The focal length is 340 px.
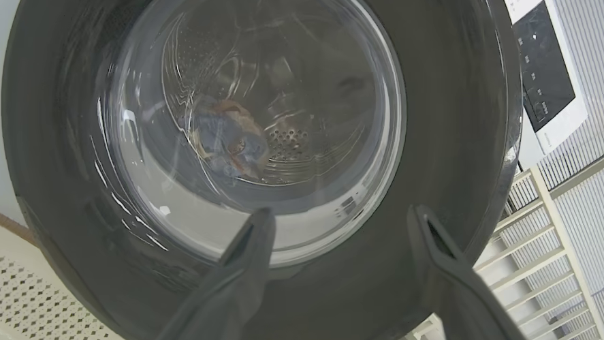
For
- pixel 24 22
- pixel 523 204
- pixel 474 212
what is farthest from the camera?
pixel 523 204

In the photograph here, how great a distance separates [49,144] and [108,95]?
7.2cm

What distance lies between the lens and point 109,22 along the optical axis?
0.343m

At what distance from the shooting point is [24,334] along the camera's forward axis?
469 mm

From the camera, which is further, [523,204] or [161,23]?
[523,204]

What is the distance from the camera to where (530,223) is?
1.176 meters

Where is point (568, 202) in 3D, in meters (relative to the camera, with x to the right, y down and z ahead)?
(1.093, 0.137, 1.227)

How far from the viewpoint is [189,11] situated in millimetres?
365

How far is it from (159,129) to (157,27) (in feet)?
0.388

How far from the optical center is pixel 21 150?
34.7cm

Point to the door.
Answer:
[460,89]

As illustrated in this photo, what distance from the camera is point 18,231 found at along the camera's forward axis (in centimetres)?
42.3

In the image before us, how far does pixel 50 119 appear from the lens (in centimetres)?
35.3

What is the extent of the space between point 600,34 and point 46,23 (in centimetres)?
148.0

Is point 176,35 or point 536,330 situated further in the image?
point 536,330

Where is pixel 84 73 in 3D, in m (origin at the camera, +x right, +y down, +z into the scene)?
(-0.214, -0.096, 0.352)

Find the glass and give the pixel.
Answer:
(225, 137)

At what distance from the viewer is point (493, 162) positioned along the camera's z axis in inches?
9.28

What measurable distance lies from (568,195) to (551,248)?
9.05 inches
